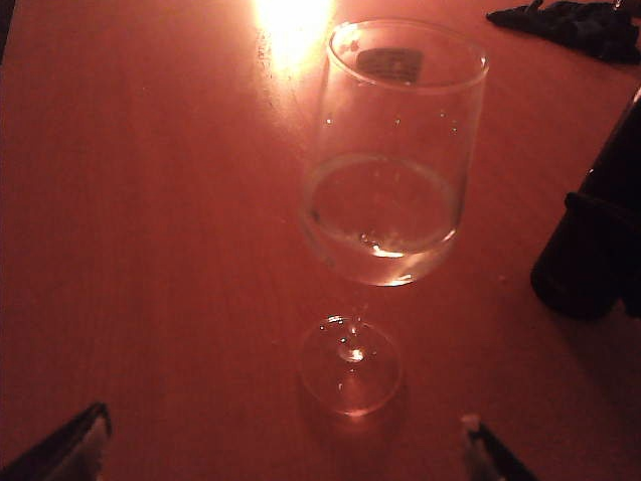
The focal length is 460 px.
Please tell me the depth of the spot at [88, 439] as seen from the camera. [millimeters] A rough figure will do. 89 mm or so.
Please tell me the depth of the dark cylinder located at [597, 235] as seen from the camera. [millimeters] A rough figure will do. 304 mm or so.
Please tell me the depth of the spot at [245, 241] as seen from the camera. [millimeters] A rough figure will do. 403 mm or so.
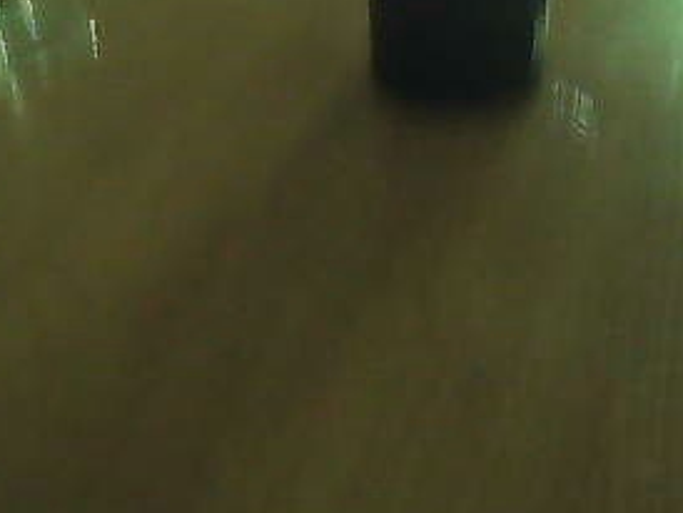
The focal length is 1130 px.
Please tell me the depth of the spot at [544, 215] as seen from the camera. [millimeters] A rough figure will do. 370 mm or so.
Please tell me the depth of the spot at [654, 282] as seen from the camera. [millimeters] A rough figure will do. 340 mm or so.
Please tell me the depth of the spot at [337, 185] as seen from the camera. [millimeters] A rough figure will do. 393 mm or so.
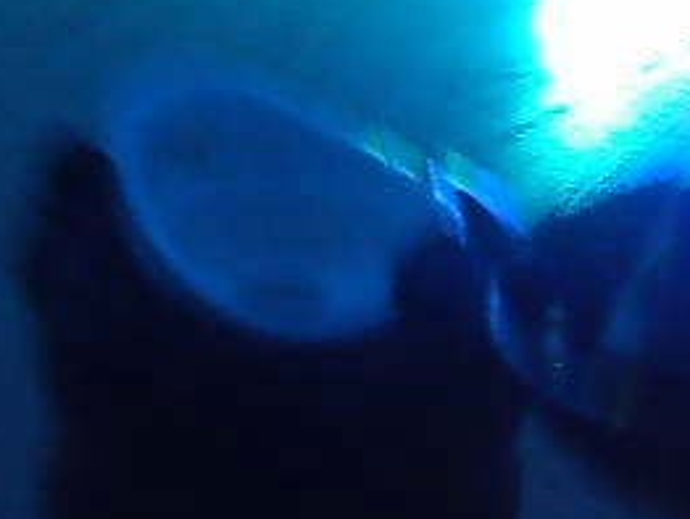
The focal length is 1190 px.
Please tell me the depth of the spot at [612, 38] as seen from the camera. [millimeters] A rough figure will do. 746 mm or so.
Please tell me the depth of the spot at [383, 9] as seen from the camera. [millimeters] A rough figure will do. 778 mm or so.
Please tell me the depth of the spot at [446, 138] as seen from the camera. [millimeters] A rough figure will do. 628 mm or so.
